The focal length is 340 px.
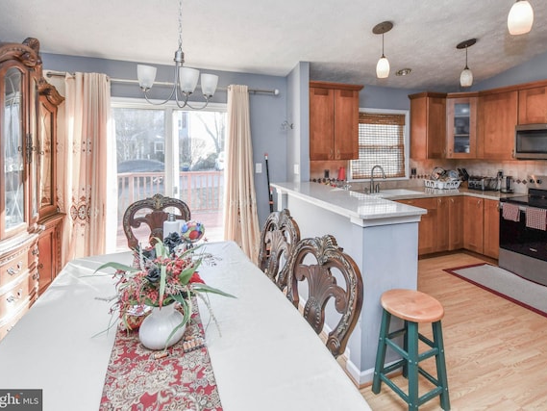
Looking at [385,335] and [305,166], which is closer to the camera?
[385,335]

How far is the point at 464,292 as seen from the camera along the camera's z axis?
3.42m

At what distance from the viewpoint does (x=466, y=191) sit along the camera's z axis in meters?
4.67

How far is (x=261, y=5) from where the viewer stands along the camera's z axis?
2676 mm

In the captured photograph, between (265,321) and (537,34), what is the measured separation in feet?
14.1

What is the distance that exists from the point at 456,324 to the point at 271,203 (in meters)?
2.23

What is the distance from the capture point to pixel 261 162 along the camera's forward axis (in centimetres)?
413

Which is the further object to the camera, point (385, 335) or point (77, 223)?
point (77, 223)

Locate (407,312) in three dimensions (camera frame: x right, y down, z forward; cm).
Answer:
(72, 57, 181)

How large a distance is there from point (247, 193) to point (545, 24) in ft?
11.6

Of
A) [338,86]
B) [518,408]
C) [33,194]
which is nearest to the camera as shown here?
[518,408]

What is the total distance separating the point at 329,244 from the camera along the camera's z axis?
1226 mm

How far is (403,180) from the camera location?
5049mm

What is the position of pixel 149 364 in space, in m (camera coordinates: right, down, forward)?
(-0.38, 0.48, 1.05)

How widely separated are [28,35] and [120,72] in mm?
794

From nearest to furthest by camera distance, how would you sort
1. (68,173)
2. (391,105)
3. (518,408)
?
(518,408) → (68,173) → (391,105)

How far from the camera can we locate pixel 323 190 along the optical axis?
3021mm

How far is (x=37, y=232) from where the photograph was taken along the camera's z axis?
265 centimetres

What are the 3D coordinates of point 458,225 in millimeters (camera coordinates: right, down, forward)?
(2529, 276, 4589)

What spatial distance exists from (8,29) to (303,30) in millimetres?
2460

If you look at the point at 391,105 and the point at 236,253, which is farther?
the point at 391,105

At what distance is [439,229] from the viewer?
449 cm

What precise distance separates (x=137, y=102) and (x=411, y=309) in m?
3.28
